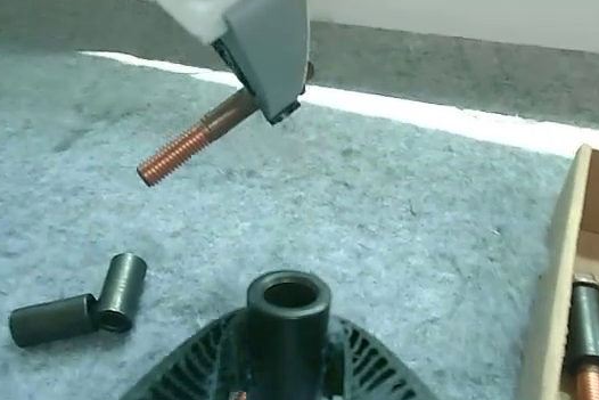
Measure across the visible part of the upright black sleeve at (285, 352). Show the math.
True size ≈ 1.8 cm
Opposite edges: (246, 349), (324, 356)
Size in the image = sqrt((324 - 246)^2 + (356 - 349)^2) = 78 px
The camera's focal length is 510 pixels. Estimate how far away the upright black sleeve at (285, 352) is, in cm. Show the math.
Depth = focal length * true size / size in the image = 510 * 1.8 / 78 = 11.8 cm
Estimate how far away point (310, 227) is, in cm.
27.9
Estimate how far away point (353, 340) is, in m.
0.117
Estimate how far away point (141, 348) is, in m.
0.231
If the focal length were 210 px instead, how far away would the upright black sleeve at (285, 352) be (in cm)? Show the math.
Depth = focal length * true size / size in the image = 210 * 1.8 / 78 = 4.8 cm
